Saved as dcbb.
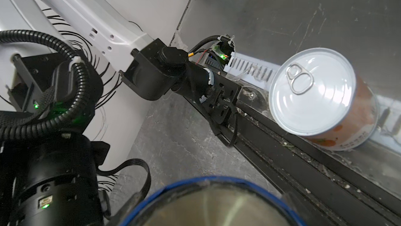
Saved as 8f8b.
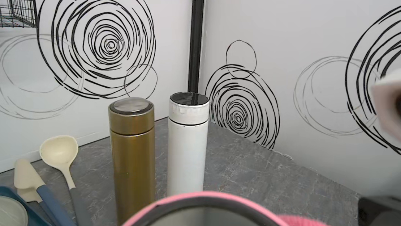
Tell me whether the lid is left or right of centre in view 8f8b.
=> left
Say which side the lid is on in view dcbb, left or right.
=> right
